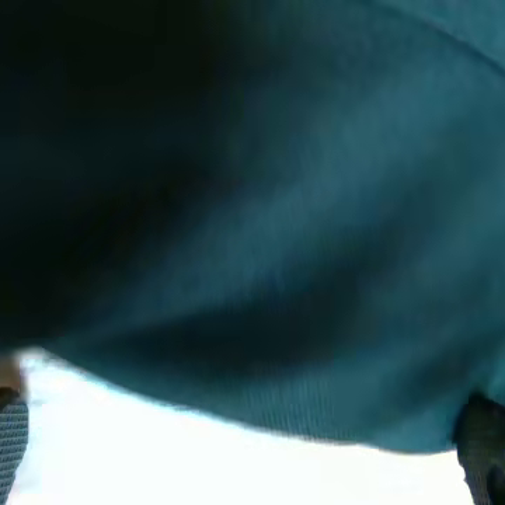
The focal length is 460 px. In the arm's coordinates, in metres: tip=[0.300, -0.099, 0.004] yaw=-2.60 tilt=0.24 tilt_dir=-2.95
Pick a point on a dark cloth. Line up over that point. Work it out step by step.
Dark cloth: pixel (258, 211)
Going straight down, the gripper lands at: (241, 415)
Offset right in the image ≈ 0.003 m
Offset up in the image ≈ 0.045 m
Image right, in the arm's axes = (cos(yaw), sin(yaw)) = (cos(-2.60), sin(-2.60)) = (-0.857, -0.516)
Image up, in the arm's axes = (-sin(yaw), cos(yaw)) = (0.516, -0.857)
Move = offset right * image right + offset up * image up = 0.003 * (-0.857, -0.516) + 0.045 * (0.516, -0.857) = (0.021, -0.040) m
Goal = tip + move = (0.300, -0.099) + (0.021, -0.040) = (0.321, -0.139) m
Length of the move = sqrt(0.021^2 + (-0.040)^2) = 0.045 m
Already lined up (within 0.02 m)? 0.045 >= 0.02, so no
